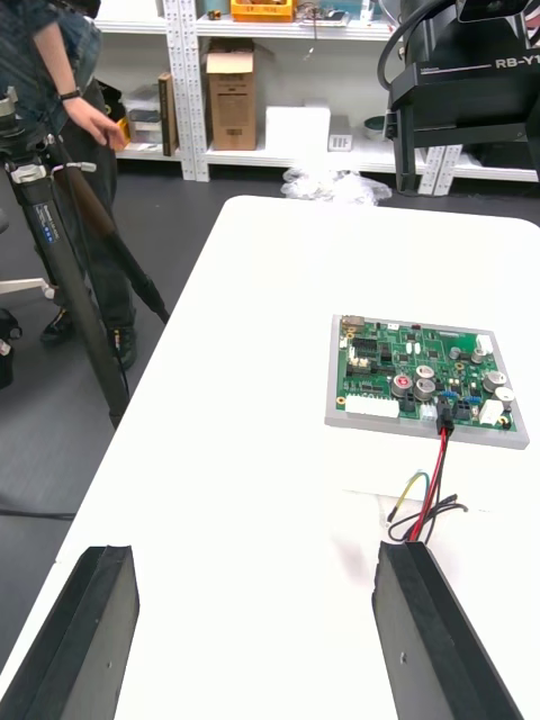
What's the depth to the surface at (142, 140) (centimetres)? Round it. Digits only.
Answer: 265
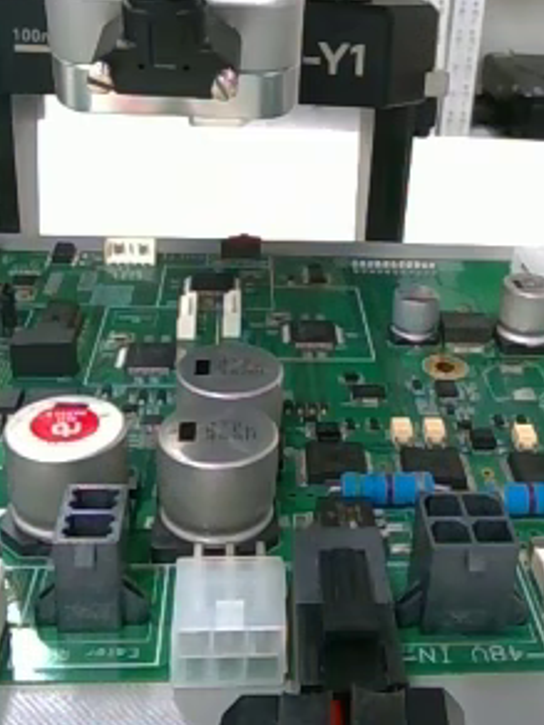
What's the depth to the white socket at (227, 624) (centimetres)? Round it. Digits only.
Answer: 13
